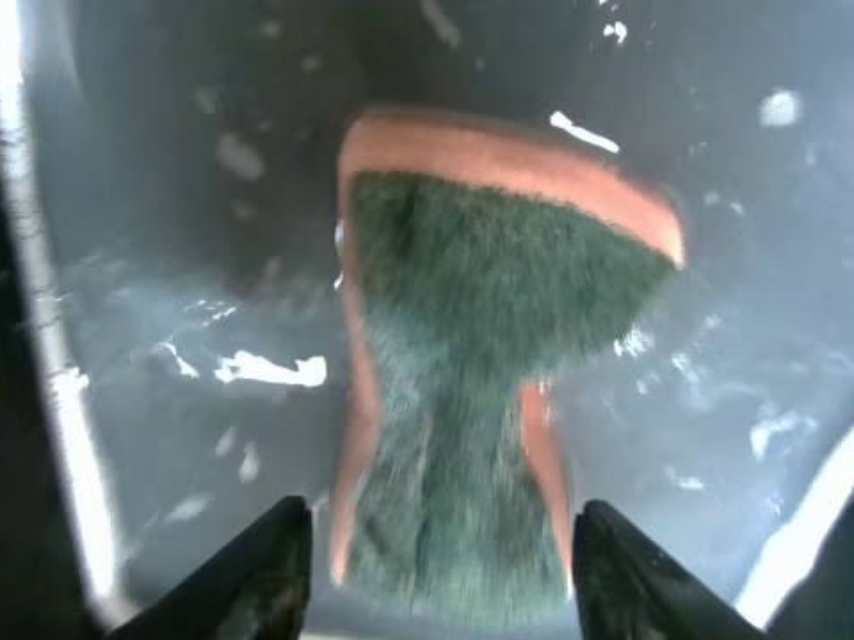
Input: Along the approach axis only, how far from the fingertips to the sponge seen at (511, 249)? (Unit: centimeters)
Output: Something like 1.7cm.
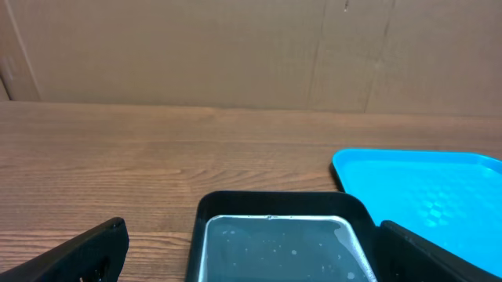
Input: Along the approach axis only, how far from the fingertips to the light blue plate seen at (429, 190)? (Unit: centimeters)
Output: Something like 23.4cm.
